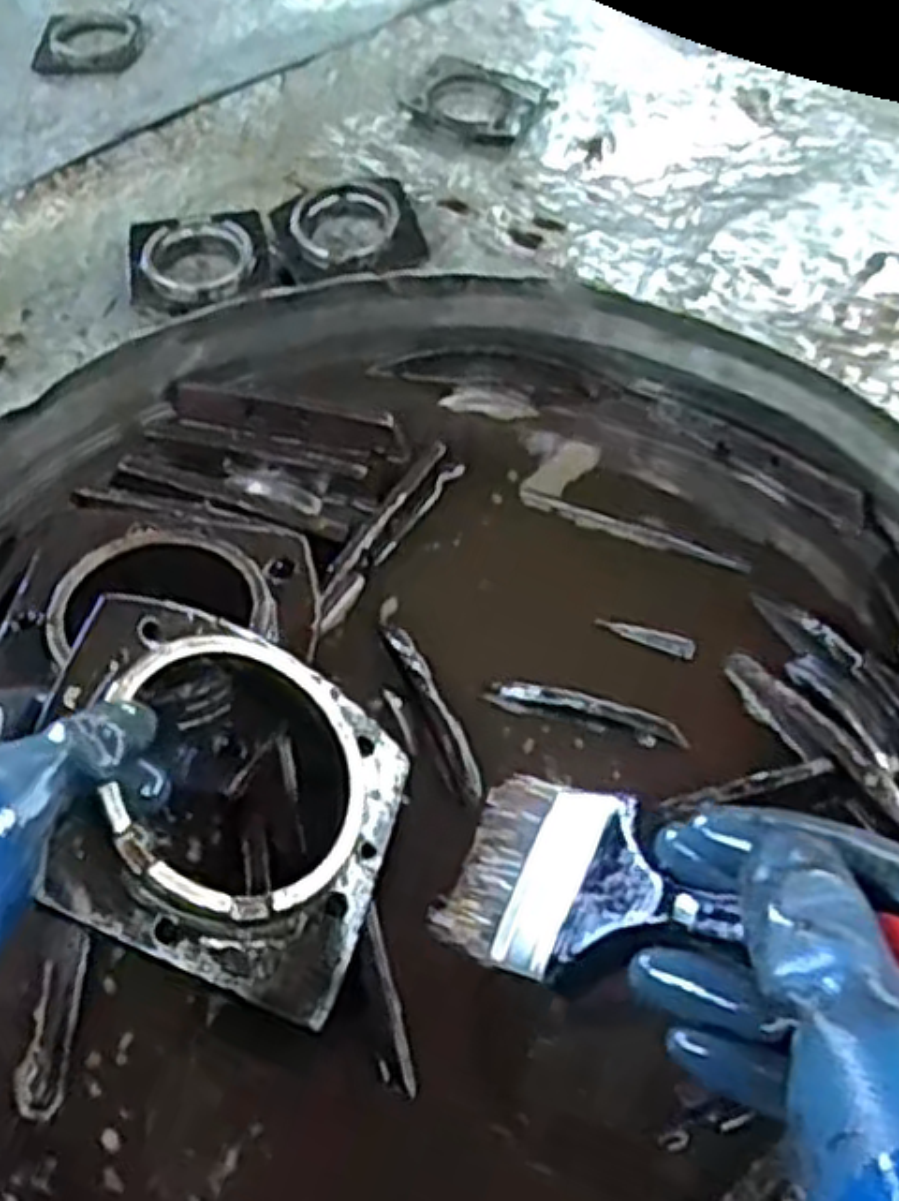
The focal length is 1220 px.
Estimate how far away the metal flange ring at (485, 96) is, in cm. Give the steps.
Opposite edges: (414, 80), (533, 124)
Actual size: about 15.5 cm
Apparent size = sqrt((533 - 414)^2 + (124 - 80)^2) = 127 px
Distance = focal length * actual size / apparent size = 1220 * 15.5 / 127 = 148.9 cm
